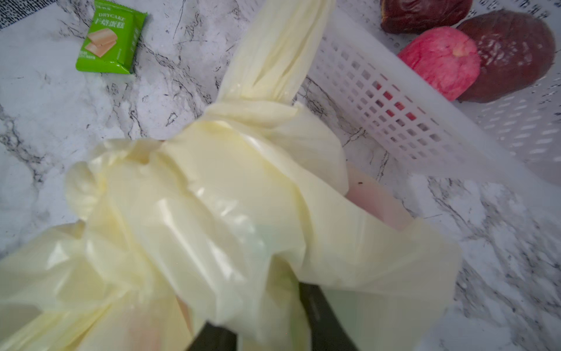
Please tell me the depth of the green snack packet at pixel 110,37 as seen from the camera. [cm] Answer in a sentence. Judging by eye, the green snack packet at pixel 110,37 is 20.8 centimeters from the camera.
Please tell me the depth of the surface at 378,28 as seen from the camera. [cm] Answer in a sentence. Judging by eye, the surface at 378,28 is 23.9 centimeters from the camera.
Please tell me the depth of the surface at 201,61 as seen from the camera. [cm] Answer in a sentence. Judging by eye, the surface at 201,61 is 23.3 centimeters from the camera.
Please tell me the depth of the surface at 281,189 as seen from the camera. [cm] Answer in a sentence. Judging by eye, the surface at 281,189 is 6.4 centimeters from the camera.
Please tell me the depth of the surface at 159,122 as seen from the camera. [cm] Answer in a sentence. Judging by eye, the surface at 159,122 is 21.2 centimeters from the camera.
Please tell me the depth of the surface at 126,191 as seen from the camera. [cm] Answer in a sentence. Judging by eye, the surface at 126,191 is 6.1 centimeters from the camera.
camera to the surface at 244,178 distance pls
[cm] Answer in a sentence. Seen from the camera, the surface at 244,178 lies at a depth of 6.1 centimeters.
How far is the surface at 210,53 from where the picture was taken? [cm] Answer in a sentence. From the lens, the surface at 210,53 is about 23.7 centimeters away.
